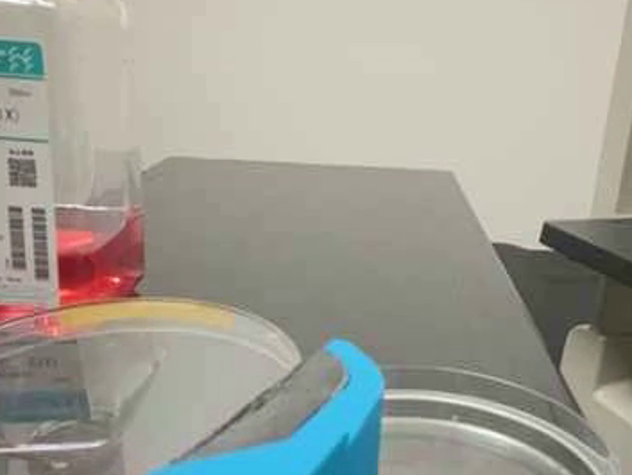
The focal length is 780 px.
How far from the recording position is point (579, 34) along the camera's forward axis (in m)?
1.015

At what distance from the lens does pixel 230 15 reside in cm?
103.3

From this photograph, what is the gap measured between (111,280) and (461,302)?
15.0 centimetres

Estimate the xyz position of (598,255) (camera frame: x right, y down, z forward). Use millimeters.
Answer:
(130, 8, 353)

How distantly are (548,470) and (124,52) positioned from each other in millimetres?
218

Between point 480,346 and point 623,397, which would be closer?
point 480,346

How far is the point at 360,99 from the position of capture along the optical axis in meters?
1.049

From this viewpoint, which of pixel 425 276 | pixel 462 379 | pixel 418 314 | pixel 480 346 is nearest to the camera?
pixel 462 379

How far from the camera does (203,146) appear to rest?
42.60 inches

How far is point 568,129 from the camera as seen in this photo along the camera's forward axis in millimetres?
1047

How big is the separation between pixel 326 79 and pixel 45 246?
80.0 centimetres

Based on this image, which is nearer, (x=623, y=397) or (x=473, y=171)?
(x=623, y=397)

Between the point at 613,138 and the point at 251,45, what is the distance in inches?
26.59

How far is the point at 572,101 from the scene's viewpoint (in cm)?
103.6

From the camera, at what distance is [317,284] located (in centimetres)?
36.5

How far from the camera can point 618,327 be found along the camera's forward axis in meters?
0.409

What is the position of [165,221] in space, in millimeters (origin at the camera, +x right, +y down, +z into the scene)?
(-89, -9, 469)

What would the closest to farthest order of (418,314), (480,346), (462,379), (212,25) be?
(462,379)
(480,346)
(418,314)
(212,25)

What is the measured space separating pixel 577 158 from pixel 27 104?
0.912m

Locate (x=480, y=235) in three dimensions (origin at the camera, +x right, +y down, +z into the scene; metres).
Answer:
(0.099, -0.001, 0.466)

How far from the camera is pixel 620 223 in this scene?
1.310ft

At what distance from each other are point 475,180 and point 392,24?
0.234m

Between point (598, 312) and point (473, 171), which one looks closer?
point (598, 312)
